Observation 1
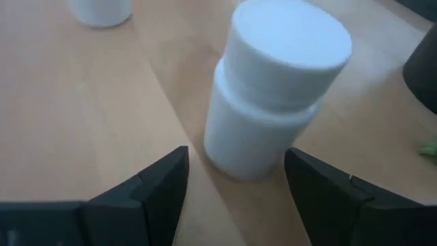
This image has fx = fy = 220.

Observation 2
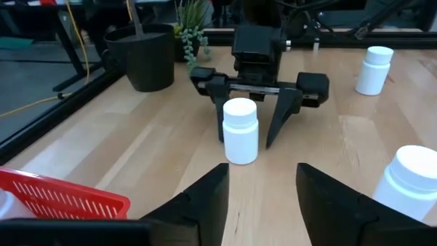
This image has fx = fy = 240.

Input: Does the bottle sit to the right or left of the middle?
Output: right
